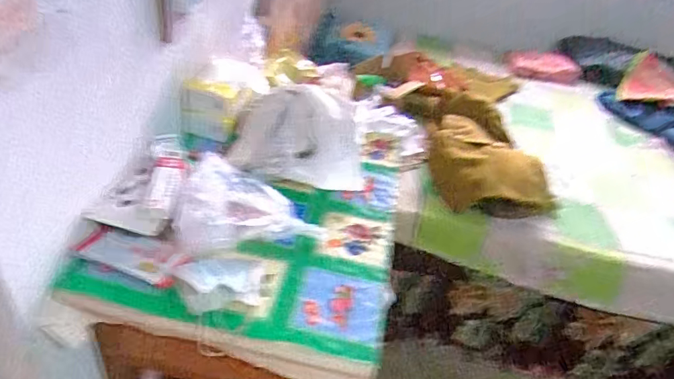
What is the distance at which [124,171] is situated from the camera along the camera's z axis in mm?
873

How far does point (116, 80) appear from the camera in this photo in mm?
836

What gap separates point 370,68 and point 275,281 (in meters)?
1.110

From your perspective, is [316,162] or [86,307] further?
[316,162]

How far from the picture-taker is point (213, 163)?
82.4 centimetres

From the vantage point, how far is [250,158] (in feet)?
3.011

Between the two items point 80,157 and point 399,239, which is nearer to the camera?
point 80,157

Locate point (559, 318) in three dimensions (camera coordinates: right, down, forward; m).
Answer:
(0.625, 0.361, 1.323)

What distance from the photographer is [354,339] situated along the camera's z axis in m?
0.653

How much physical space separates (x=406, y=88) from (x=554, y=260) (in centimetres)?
67.5

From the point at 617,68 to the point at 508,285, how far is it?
3.921 ft

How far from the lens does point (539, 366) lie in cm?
141.8

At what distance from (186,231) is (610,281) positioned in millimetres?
1082

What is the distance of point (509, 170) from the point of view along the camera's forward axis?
1.252m

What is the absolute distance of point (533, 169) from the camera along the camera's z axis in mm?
1244

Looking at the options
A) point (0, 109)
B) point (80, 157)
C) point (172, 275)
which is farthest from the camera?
point (80, 157)

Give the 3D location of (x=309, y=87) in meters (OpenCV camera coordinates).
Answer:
(-0.067, -0.245, 1.136)

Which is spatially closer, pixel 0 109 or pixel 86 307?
pixel 0 109

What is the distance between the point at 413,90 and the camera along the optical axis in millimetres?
1504

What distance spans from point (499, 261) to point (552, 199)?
224mm

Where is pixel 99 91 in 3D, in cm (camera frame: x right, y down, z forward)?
(-42.3, -17.5, 83.7)

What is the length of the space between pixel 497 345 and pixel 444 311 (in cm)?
20.0

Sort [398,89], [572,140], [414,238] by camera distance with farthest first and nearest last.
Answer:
[572,140]
[398,89]
[414,238]
